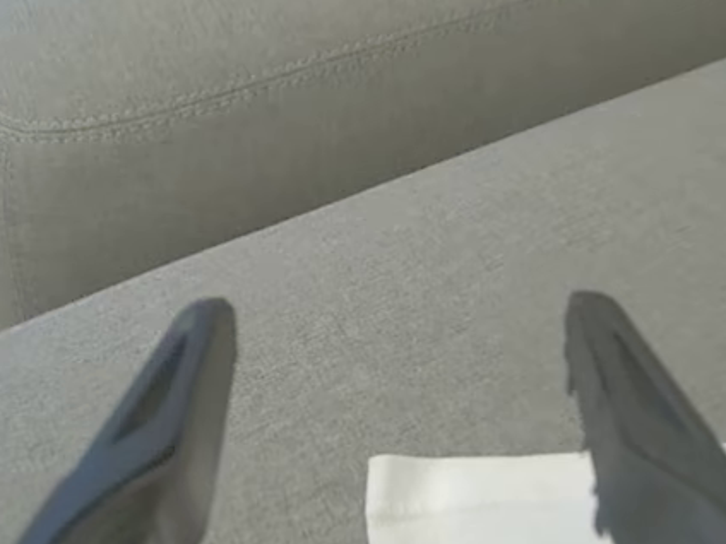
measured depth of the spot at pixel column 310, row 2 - 42.9 centimeters
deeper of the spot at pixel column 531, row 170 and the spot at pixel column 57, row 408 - the spot at pixel column 531, row 170
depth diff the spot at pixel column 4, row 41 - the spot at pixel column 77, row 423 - 16.2 centimeters
